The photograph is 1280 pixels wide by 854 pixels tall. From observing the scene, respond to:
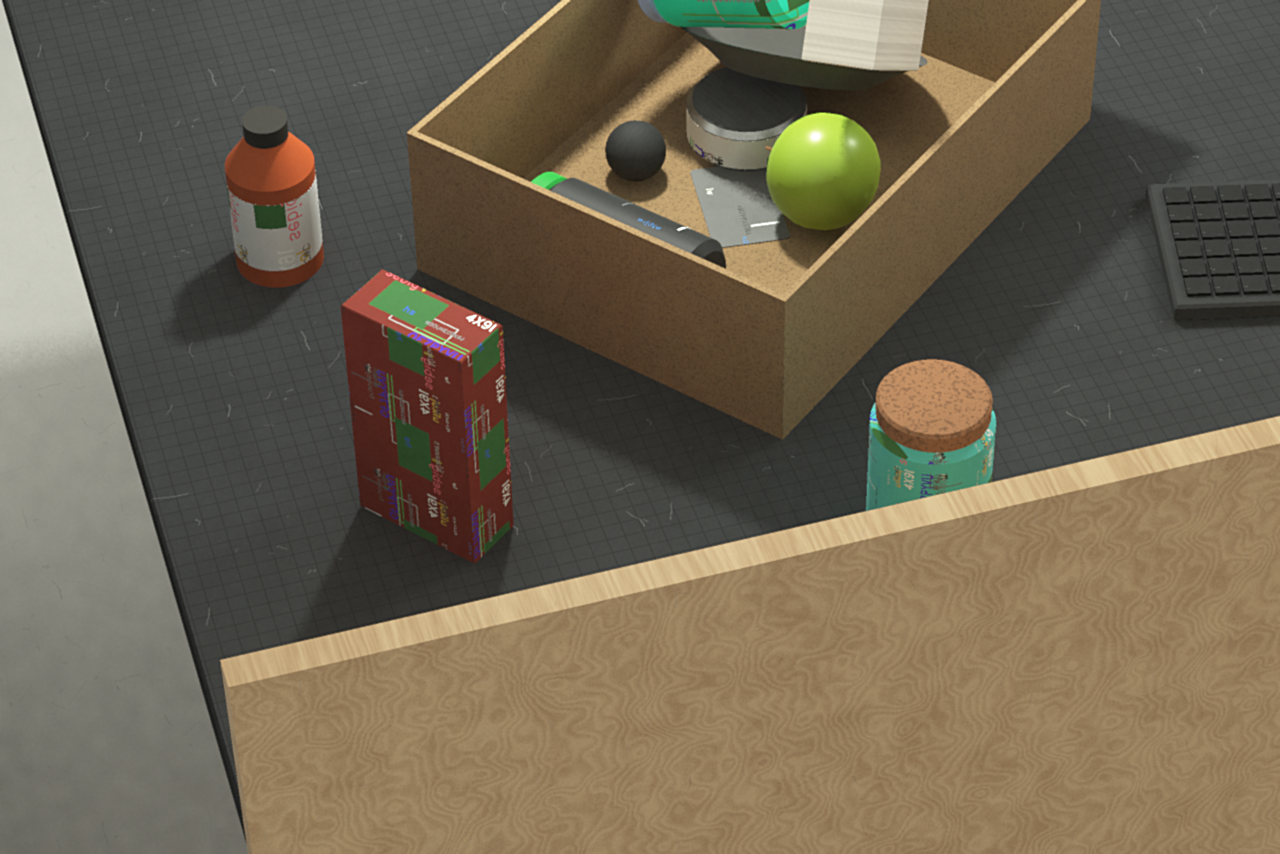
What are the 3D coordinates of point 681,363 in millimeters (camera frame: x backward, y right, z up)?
(-2300, 27, 42)

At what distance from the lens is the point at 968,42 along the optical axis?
2538mm

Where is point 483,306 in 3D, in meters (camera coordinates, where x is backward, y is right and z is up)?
(-2.383, -0.106, 0.082)

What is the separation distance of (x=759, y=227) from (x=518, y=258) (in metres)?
0.191

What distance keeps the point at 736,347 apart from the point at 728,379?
0.032 m

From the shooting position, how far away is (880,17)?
229.1 centimetres

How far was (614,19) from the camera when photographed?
98.21 inches

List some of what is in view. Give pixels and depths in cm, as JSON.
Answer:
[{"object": "card", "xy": [738, 206], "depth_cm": 244.9}, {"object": "box", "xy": [429, 414], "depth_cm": 213.9}]

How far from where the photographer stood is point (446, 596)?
2.187 m

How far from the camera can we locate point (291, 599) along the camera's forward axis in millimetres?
2187

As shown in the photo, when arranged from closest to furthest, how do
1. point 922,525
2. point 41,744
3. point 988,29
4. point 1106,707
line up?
point 922,525, point 1106,707, point 988,29, point 41,744

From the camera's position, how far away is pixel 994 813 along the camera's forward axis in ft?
6.846

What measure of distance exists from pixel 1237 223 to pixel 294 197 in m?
0.643

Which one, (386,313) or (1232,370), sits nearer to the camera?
(386,313)

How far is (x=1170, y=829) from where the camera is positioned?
2151 millimetres

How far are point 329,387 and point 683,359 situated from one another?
0.776 ft

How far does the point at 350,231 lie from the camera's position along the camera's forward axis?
8.010 feet

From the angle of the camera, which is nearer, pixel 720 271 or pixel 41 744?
pixel 720 271
